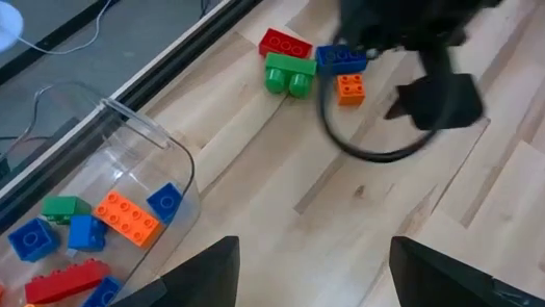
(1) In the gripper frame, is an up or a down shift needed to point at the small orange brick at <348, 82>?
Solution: up
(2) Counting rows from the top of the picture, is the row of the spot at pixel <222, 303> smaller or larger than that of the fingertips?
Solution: larger
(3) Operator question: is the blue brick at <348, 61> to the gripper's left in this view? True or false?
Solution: false
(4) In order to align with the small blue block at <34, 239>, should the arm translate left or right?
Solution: left
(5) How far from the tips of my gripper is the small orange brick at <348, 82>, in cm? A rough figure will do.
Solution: 36
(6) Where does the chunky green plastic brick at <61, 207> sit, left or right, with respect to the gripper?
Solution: left
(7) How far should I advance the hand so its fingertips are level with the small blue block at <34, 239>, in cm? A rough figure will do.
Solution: 21
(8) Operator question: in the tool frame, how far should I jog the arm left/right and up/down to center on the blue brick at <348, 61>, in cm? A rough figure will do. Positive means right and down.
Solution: [7, -6]
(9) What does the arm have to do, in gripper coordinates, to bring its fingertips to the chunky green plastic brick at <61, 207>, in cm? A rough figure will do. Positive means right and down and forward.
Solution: [-23, 7, 21]
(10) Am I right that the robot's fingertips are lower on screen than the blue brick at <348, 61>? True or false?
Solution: true
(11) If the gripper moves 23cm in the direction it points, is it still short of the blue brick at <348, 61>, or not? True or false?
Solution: true
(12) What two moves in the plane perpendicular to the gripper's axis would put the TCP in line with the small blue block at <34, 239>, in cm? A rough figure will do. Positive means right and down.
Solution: [-27, 11]
